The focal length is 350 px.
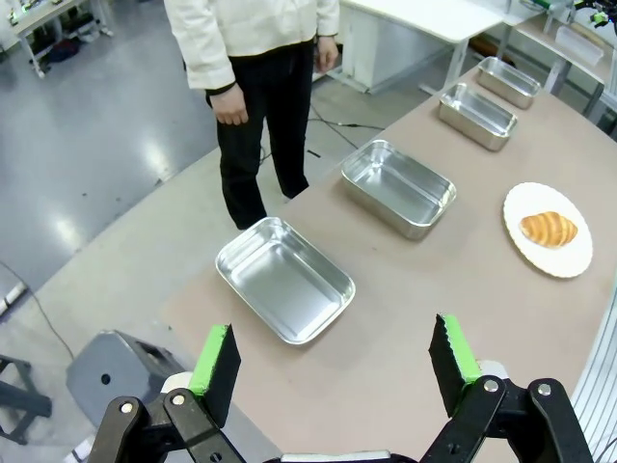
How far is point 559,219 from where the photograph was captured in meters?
0.541

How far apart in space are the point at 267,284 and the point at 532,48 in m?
3.635

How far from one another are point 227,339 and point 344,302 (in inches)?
14.28

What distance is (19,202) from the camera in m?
1.789

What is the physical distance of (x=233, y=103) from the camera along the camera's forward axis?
84.9cm

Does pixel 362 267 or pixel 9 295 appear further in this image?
pixel 9 295

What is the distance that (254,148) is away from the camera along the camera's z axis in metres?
1.151

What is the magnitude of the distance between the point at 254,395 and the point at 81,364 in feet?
2.505

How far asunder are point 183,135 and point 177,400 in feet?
7.238

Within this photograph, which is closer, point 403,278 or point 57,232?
point 403,278

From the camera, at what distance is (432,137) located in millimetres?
716

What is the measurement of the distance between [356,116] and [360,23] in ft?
2.027

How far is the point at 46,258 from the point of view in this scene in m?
1.575

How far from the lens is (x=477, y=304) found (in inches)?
20.01

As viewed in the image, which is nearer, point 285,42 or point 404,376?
point 404,376

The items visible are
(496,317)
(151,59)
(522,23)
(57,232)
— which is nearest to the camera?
(496,317)

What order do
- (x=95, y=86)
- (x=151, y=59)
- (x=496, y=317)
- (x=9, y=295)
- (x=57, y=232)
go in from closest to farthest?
(x=496, y=317) < (x=9, y=295) < (x=57, y=232) < (x=95, y=86) < (x=151, y=59)

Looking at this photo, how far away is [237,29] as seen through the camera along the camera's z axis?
0.735 m

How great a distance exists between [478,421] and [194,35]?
819 millimetres

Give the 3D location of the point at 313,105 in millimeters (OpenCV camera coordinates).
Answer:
(36, -851, 2167)

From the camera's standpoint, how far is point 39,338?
1.331 meters

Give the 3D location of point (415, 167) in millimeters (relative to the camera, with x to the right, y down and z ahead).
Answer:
(195, -125, 604)

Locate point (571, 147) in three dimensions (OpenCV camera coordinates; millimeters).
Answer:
(706, -240, 729)
